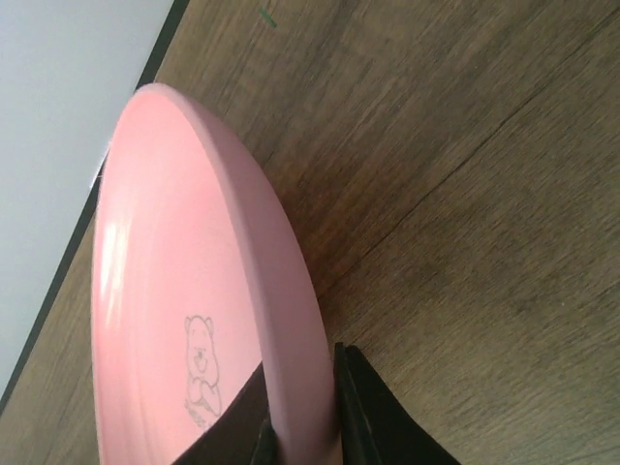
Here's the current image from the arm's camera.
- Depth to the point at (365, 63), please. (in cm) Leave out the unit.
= 15.0
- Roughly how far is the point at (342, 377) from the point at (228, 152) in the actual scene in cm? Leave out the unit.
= 5.3
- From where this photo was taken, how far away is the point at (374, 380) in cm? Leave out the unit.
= 7.2
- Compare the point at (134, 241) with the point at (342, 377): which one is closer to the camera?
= point at (342, 377)
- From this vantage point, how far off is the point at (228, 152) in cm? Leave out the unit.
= 8.3
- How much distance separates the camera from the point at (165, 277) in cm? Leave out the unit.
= 17.6
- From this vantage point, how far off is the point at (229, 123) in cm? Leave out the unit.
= 19.4
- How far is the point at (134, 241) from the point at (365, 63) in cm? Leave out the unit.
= 13.8
